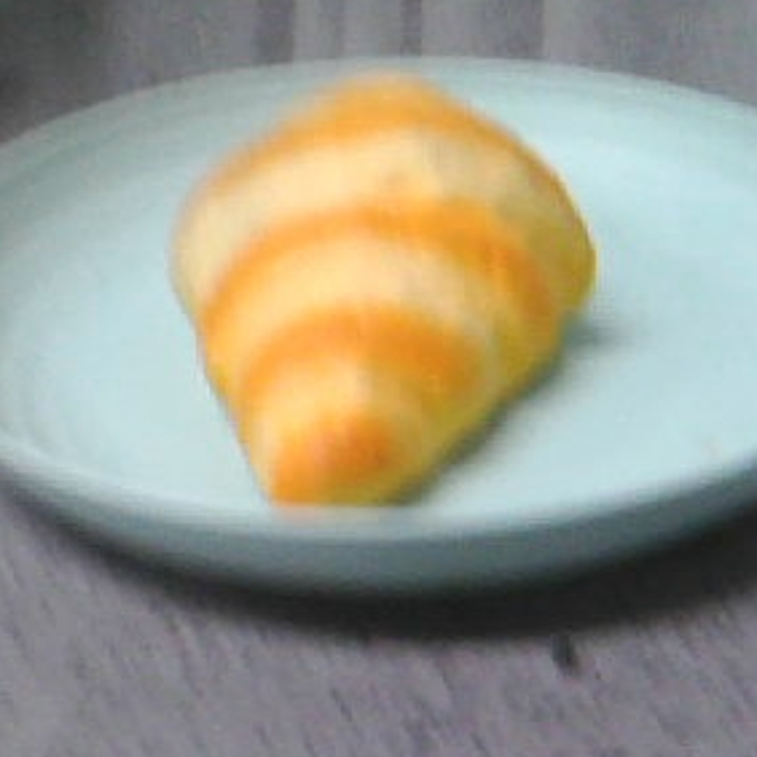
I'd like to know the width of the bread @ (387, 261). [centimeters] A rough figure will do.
8 cm
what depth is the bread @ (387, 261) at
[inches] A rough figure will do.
9 in
